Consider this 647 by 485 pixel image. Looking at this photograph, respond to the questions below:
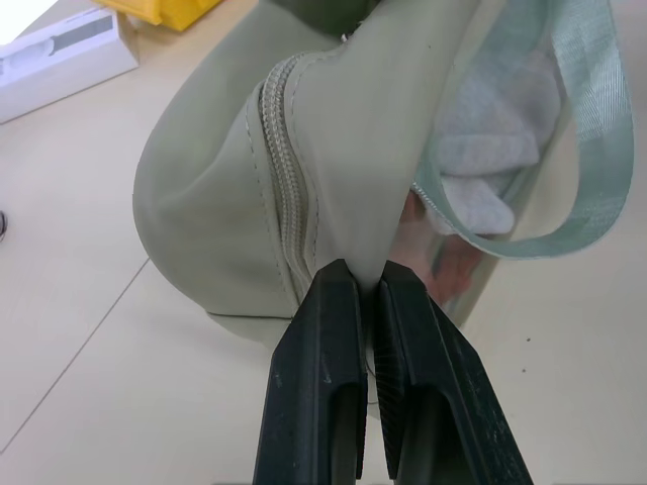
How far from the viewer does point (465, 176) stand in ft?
0.659

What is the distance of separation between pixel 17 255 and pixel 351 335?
35.6cm

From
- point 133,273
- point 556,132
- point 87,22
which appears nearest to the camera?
point 556,132

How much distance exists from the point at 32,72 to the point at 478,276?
1.450 feet

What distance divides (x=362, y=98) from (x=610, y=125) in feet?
0.517

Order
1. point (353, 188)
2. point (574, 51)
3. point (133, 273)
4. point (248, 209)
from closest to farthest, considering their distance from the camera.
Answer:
point (353, 188) < point (248, 209) < point (574, 51) < point (133, 273)

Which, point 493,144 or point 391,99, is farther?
point 493,144

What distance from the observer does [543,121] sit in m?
0.221

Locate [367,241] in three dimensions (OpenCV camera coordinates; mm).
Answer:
(9, -1, 86)

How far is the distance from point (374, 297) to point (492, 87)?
170 millimetres

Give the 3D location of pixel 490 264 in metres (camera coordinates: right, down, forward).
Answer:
(0.090, 0.010, 0.215)

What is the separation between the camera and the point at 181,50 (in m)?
0.403

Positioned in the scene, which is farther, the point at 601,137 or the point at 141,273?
the point at 141,273

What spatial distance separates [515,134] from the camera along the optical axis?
0.676 feet

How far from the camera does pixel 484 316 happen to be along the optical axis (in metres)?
0.205

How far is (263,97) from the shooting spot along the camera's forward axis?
0.315 feet

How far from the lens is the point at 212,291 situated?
135mm

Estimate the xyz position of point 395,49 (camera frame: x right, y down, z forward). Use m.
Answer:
(0.016, -0.045, 0.090)

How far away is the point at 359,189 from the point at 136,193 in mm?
69

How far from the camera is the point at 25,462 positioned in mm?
229

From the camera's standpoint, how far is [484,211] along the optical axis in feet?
0.647

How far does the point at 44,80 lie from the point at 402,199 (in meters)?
0.449

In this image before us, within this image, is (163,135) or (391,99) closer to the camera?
(391,99)
